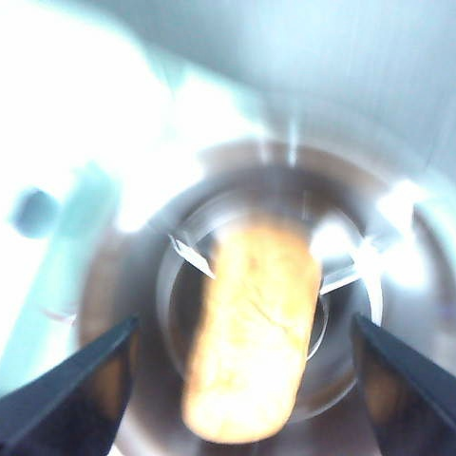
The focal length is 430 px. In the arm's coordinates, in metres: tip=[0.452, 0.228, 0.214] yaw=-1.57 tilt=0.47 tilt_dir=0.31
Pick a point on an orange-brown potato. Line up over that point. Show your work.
Orange-brown potato: at (252, 328)
Spot straight below the gripper: (263, 311)
Gap right in the image ≈ -0.004 m
Gap up in the image ≈ -0.006 m
Image right, in the arm's axes = (cos(yaw), sin(yaw)) = (cos(-1.57), sin(-1.57)) = (0.001, -1.000)
Image up, in the arm's axes = (-sin(yaw), cos(yaw)) = (1.000, 0.001)
Move = gap right * image right + gap up * image up = -0.004 * (0.001, -1.000) + (-0.006) * (1.000, 0.001) = (-0.006, 0.004) m
New position = tip + move = (0.452, 0.228) + (-0.006, 0.004) = (0.446, 0.232) m
Distance to move = sqrt((-0.006)^2 + 0.004^2) = 0.007 m
Lined up before the move (within 0.02 m)? 0.007 < 0.02, so yes
